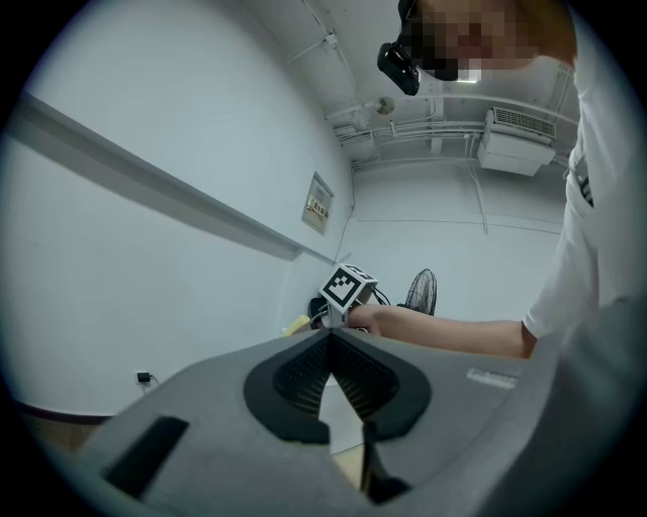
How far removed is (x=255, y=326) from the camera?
113.8 cm

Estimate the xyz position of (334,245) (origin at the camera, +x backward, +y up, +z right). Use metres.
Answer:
(-1.871, 0.140, 0.089)

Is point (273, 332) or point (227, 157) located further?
point (273, 332)

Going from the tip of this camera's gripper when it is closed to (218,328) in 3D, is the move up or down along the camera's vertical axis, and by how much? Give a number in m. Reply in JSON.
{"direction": "down", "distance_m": 0.441}

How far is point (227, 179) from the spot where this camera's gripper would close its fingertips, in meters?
0.984

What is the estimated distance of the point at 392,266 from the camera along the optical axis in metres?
1.722

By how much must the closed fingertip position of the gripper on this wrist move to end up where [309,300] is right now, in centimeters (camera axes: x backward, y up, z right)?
(-148.4, -40.9, -19.0)

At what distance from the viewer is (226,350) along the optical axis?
0.906 m

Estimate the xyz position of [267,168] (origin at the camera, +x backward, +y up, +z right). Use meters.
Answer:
(-0.949, 0.629, -0.418)

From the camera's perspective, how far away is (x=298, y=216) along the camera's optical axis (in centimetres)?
128.3

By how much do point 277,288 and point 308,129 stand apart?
5.159 feet

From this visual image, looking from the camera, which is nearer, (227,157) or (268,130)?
(227,157)

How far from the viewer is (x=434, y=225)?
1598 mm

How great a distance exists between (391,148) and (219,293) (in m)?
2.748

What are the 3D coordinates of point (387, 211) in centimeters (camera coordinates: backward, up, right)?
(-190.4, 60.7, 80.3)

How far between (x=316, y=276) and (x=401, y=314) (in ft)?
4.781

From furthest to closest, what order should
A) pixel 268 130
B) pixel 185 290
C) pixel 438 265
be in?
pixel 438 265, pixel 268 130, pixel 185 290

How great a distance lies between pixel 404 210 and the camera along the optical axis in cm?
180.3

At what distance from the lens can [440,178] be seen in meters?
1.646

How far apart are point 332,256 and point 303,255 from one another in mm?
473

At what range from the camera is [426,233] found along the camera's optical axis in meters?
1.624

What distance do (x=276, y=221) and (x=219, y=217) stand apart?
39.2 centimetres

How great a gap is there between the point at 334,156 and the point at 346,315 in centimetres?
199.1

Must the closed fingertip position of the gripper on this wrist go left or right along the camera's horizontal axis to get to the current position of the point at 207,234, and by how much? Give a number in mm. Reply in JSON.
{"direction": "left", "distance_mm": 748}

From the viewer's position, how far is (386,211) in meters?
1.912

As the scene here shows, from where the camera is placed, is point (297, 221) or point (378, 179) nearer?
point (297, 221)

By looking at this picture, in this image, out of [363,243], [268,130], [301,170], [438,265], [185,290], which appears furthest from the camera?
[363,243]
